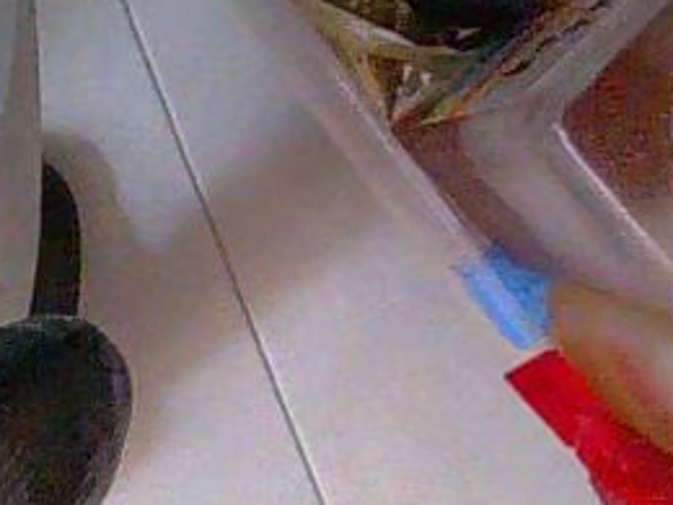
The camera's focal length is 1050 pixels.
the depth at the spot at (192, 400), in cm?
Approximately 59.6 cm.

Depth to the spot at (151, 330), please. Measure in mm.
I'd estimate 588 mm.

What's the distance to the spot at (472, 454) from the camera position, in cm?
61.1 cm or so.

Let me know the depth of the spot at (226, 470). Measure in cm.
That's 60.0 cm.

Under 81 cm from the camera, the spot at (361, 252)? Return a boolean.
true

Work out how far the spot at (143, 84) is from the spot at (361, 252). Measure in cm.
Roughly 15.1 cm.

